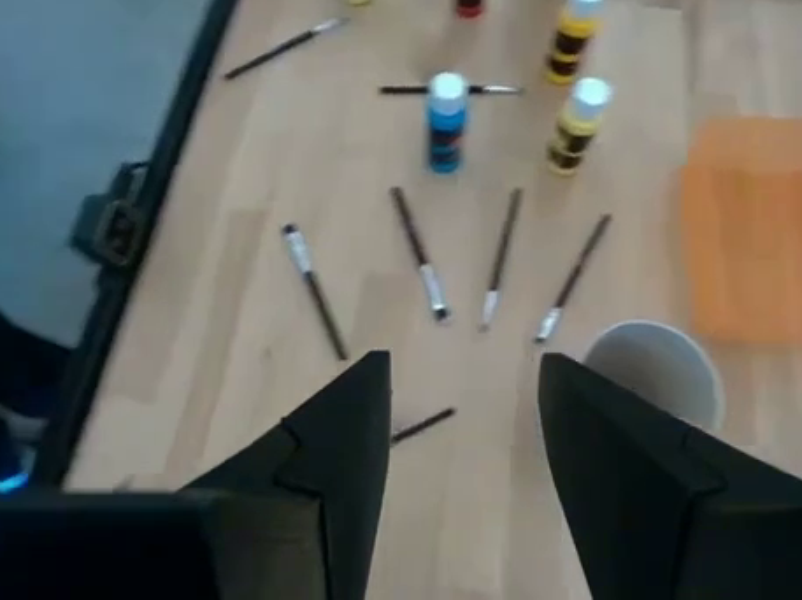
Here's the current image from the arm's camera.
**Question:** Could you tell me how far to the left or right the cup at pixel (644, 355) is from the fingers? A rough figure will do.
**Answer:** Right by 0.14 meters.

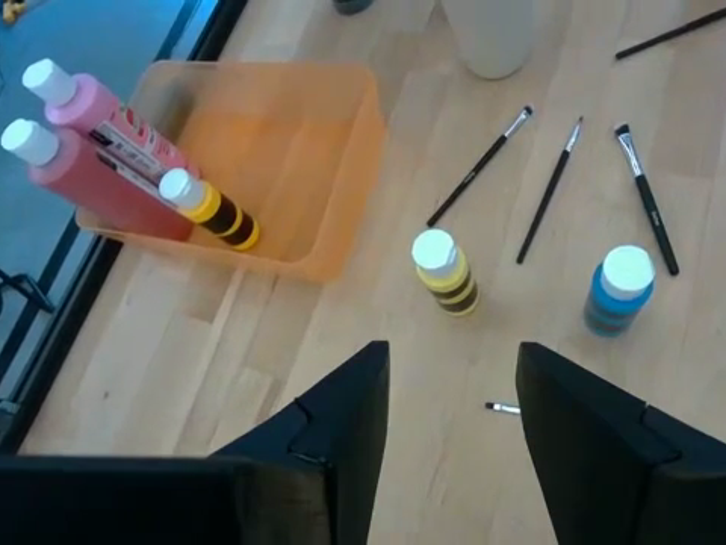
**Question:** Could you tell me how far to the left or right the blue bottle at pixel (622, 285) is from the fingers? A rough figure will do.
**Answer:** Right by 0.11 meters.

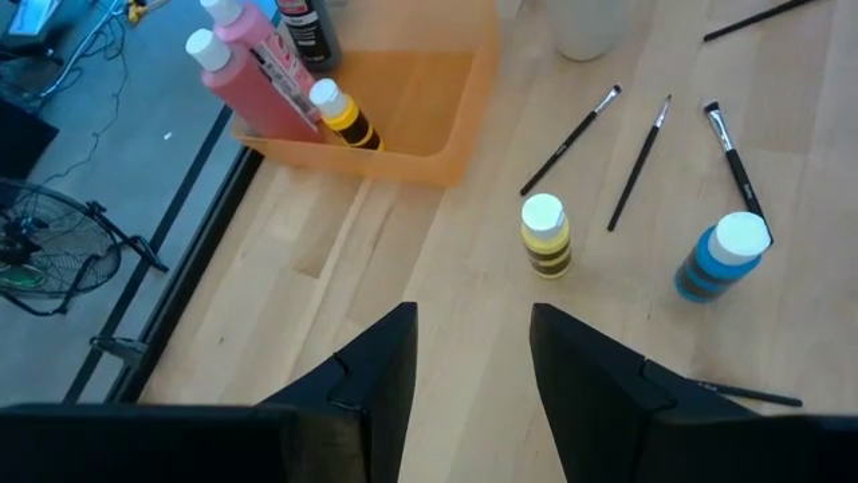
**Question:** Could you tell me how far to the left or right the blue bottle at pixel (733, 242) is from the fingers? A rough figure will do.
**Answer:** Right by 0.16 meters.

